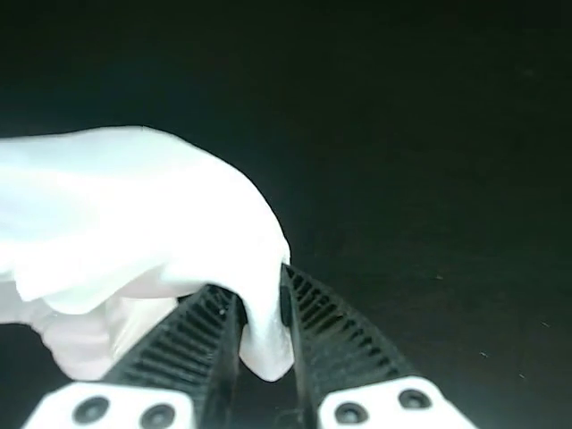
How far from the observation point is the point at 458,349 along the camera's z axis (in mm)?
293

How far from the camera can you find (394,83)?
0.999 feet

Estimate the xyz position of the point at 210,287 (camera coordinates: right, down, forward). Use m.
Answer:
(-0.026, 0.022, 0.121)

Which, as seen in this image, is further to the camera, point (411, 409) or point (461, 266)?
point (461, 266)

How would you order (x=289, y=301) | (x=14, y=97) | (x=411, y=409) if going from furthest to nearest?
(x=14, y=97) → (x=289, y=301) → (x=411, y=409)

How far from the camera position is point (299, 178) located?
0.949ft

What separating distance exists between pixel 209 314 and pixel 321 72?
0.774ft

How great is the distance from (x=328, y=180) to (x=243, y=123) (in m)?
0.073

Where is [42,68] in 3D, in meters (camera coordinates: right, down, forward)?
(-0.172, -0.100, 0.274)

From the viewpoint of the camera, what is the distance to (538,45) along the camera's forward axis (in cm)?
32.2

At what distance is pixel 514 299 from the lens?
11.88 inches

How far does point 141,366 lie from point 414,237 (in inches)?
9.50

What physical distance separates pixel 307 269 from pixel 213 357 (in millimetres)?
194

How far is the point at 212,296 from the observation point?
0.379 ft

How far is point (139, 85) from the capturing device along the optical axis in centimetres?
28.1

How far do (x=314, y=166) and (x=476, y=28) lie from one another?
0.172 meters

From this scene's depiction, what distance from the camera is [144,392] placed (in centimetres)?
7.6

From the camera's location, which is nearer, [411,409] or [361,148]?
[411,409]

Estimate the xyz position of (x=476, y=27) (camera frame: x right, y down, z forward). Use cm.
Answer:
(14.2, -14.7, 31.7)

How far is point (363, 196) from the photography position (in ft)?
0.965

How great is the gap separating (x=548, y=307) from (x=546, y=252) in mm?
41

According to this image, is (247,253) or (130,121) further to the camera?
(130,121)

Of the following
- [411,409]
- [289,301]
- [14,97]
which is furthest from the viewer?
[14,97]
